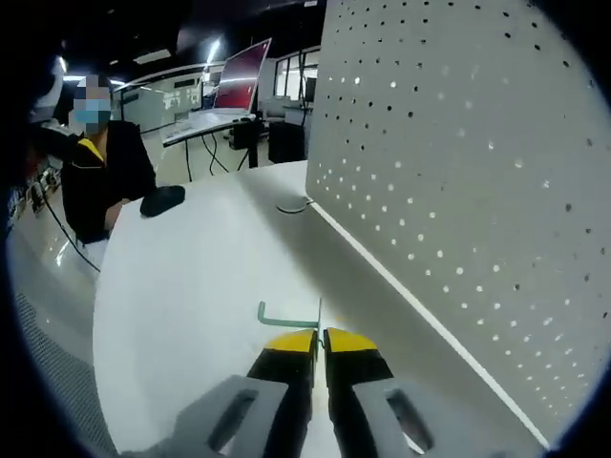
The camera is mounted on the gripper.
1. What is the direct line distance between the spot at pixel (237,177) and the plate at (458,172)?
roughly 40.9 cm
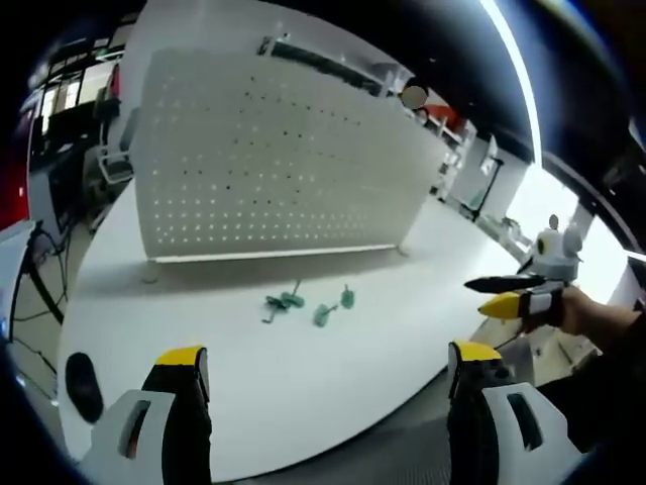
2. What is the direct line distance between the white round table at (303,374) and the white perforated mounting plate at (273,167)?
roughly 32.8 cm
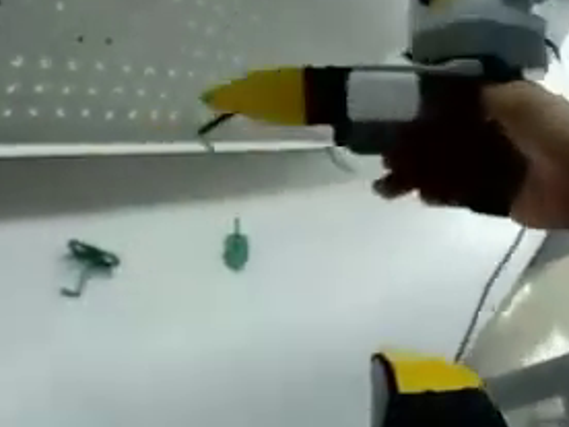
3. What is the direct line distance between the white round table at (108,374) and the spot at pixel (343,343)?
roughly 22.6 cm
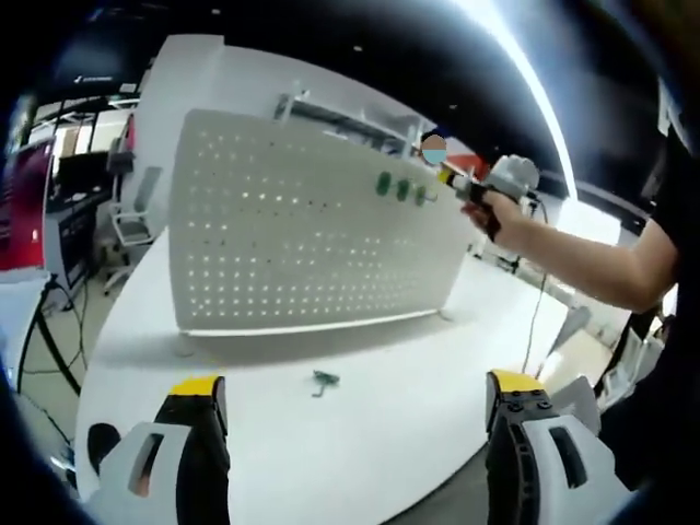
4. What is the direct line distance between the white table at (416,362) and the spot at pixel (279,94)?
roughly 295.1 cm
